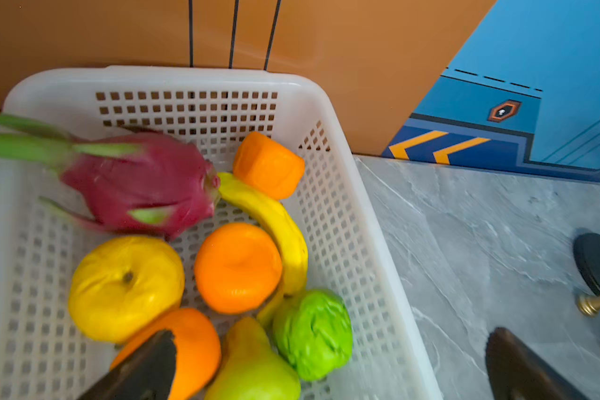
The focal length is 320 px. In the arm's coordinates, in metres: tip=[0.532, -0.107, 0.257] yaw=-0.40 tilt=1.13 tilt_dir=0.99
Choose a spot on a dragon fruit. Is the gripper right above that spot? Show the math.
Dragon fruit: pixel (146, 183)
Going straight down, the gripper lands at: (250, 383)
Gap right in the picture ≈ -0.102 m
Gap up in the picture ≈ 0.123 m
Picture right, in the arm's axes = (cos(yaw), sin(yaw)) = (cos(-0.40), sin(-0.40)) = (0.921, -0.389)
Picture up, in the arm's axes = (-sin(yaw), cos(yaw)) = (0.389, 0.921)
Move = gap right × picture right + gap up × picture up = -0.102 × (0.921, -0.389) + 0.123 × (0.389, 0.921) = (-0.046, 0.153) m
Goal = tip + move = (0.532, -0.107) + (-0.046, 0.153) = (0.486, 0.046) m
Distance to move = √((-0.046)² + 0.153²) = 0.160 m
Lined up (within 0.02 m)? 0.160 ≥ 0.02, so no
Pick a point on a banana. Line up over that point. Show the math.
Banana: pixel (278, 227)
Going straight down, the gripper lands at: (250, 383)
Gap right in the picture ≈ 0.013 m
Gap up in the picture ≈ 0.127 m
Picture right, in the arm's axes = (cos(yaw), sin(yaw)) = (cos(-0.40), sin(-0.40)) = (0.921, -0.389)
Picture up, in the arm's axes = (-sin(yaw), cos(yaw)) = (0.389, 0.921)
Move = gap right × picture right + gap up × picture up = 0.013 × (0.921, -0.389) + 0.127 × (0.389, 0.921) = (0.061, 0.112) m
Goal = tip + move = (0.532, -0.107) + (0.061, 0.112) = (0.593, 0.005) m
Distance to move = √(0.061² + 0.112²) = 0.128 m
Already lined up (within 0.02 m)? 0.128 ≥ 0.02, so no
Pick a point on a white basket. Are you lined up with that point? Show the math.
White basket: pixel (165, 79)
Going straight down, the gripper lands at: (250, 383)
Gap right in the picture ≈ -0.111 m
Gap up in the picture ≈ 0.212 m
Picture right, in the arm's axes = (cos(yaw), sin(yaw)) = (cos(-0.40), sin(-0.40)) = (0.921, -0.389)
Picture up, in the arm's axes = (-sin(yaw), cos(yaw)) = (0.389, 0.921)
Move = gap right × picture right + gap up × picture up = -0.111 × (0.921, -0.389) + 0.212 × (0.389, 0.921) = (-0.020, 0.238) m
Goal = tip + move = (0.532, -0.107) + (-0.020, 0.238) = (0.512, 0.131) m
Distance to move = √((-0.020)² + 0.238²) = 0.239 m
Lined up (within 0.02 m)? 0.239 ≥ 0.02, so no
